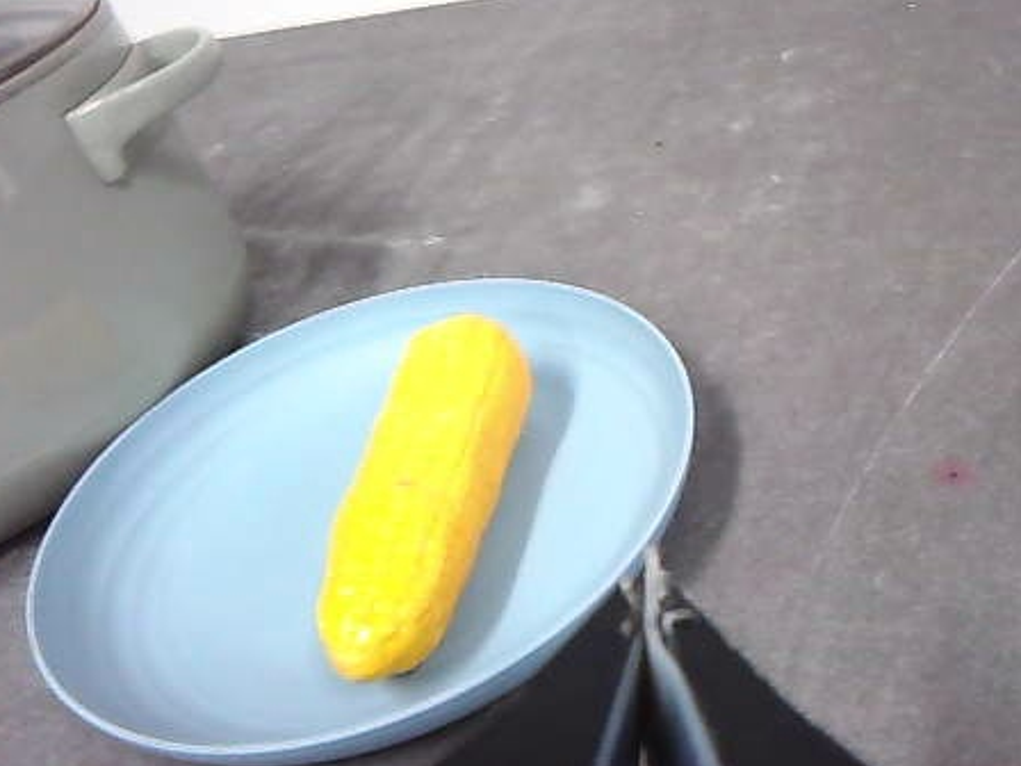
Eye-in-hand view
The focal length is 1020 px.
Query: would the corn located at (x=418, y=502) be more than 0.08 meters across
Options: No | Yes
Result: No
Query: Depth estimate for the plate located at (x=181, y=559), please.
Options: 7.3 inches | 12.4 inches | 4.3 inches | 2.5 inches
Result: 12.4 inches
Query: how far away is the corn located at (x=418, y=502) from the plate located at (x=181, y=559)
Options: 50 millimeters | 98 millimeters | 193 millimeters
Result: 98 millimeters
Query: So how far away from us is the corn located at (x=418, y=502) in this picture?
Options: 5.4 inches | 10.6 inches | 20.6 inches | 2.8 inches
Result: 10.6 inches
